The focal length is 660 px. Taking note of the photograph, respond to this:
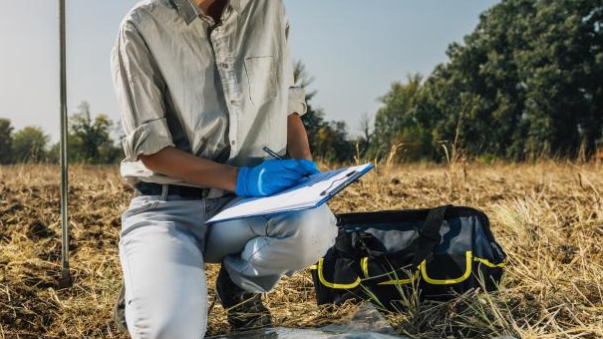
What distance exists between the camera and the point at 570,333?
2.49 meters

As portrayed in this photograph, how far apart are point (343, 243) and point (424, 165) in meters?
6.14

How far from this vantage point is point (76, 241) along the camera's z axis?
4.09m

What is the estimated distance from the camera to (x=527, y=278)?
127 inches

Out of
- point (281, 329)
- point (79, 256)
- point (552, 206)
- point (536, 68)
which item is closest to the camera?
point (281, 329)

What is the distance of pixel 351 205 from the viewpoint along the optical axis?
524 cm

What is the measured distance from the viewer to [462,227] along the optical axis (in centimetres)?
285

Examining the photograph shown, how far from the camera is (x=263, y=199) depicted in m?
2.33

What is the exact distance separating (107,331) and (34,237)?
1590 millimetres

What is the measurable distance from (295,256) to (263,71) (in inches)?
30.4

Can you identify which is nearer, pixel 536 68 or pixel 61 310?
pixel 61 310

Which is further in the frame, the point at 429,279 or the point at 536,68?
the point at 536,68

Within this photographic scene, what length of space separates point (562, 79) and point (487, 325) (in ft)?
95.3

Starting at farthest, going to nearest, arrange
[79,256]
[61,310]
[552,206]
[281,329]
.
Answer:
[552,206] → [79,256] → [61,310] → [281,329]

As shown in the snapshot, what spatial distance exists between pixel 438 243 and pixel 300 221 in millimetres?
653

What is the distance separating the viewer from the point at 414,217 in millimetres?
2971

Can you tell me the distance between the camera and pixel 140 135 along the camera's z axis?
2.49 meters

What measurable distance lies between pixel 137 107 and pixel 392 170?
18.1ft

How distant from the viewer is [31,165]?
716cm

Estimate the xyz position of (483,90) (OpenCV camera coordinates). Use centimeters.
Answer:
(850, -371, 3222)

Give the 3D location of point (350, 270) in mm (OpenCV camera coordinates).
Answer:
(207, 435, 2869)

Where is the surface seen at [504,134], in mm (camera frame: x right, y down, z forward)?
(8943, -1551, 30427)

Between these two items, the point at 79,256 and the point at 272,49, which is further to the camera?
the point at 79,256
